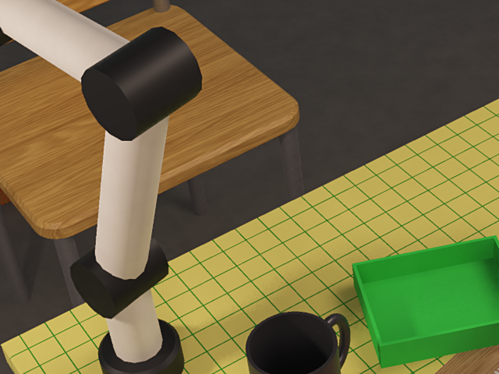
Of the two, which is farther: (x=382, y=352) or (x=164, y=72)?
(x=382, y=352)

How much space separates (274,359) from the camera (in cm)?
111.2

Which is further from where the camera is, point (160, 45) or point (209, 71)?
point (209, 71)

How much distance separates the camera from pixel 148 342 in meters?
1.14

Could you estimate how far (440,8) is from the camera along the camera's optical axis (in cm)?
287.7

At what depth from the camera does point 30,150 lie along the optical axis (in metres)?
1.87

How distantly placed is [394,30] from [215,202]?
0.67 metres

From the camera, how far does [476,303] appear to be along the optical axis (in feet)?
3.95

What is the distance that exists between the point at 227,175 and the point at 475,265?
1290mm

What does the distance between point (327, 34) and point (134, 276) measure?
72.30 inches

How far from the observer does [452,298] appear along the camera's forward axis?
1.21 m

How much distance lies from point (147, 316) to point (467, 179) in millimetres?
413

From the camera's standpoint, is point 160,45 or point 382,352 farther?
point 382,352

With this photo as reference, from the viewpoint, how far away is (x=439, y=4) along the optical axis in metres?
2.89

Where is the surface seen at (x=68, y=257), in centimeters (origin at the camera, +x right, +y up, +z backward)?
(-25.6, -9.9, -177.1)

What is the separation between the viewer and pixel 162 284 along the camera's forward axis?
1.28 m

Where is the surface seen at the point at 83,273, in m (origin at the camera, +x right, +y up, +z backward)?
(-0.143, -0.074, -1.086)
